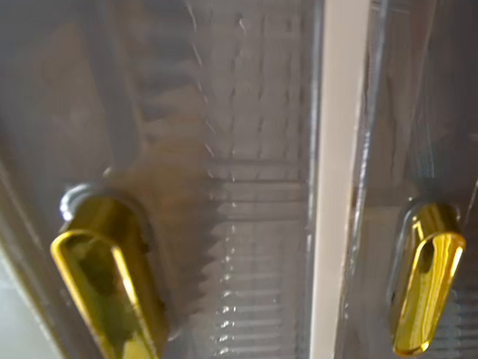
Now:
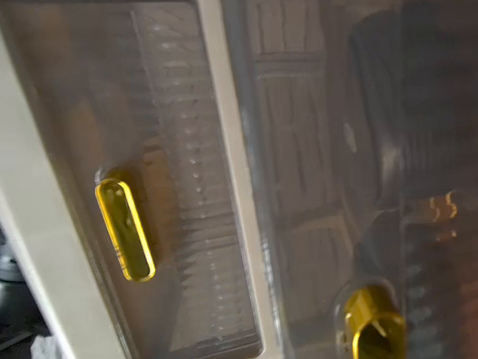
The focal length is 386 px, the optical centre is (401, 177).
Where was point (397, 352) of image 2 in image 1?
moved
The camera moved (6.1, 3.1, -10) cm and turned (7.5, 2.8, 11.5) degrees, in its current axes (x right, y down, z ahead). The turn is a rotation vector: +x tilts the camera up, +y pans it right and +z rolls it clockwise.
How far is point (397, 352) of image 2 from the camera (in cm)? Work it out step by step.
Match in image 1: it moved, so can't triangulate
Depth ≈ 9.2 cm
